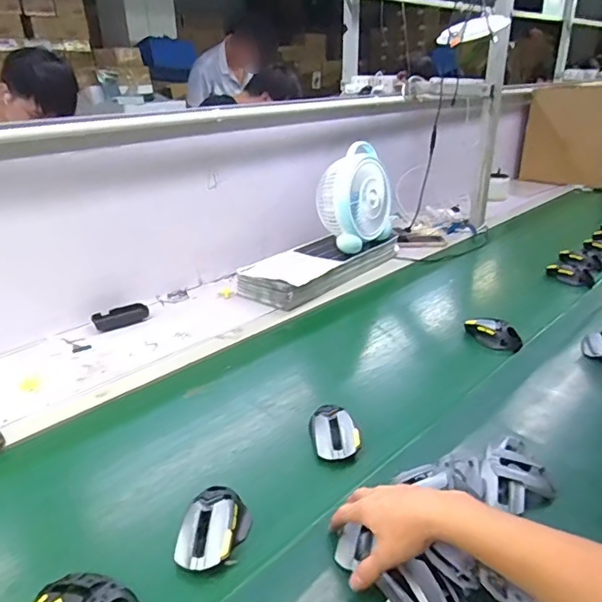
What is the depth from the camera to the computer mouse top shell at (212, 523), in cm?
59.3
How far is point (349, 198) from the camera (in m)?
1.254
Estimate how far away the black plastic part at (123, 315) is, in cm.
108.1
